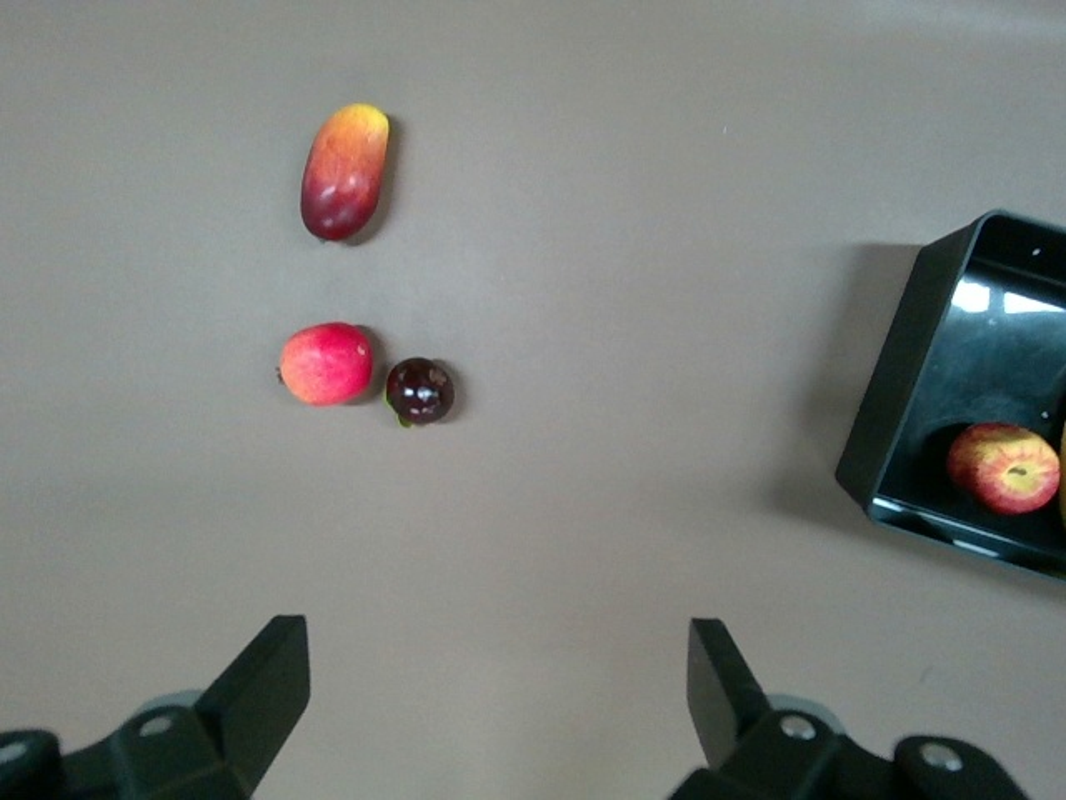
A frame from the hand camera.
the small dark round fruit at pixel (420,390) width estimate (cm): 5.5
the mango at pixel (345,159) grasp width (cm): 6.3
straight-line distance the small dark round fruit at pixel (420,390) to the mango at pixel (345,159) (cm): 20.6
object length the mango at pixel (345,159) (cm): 11.6
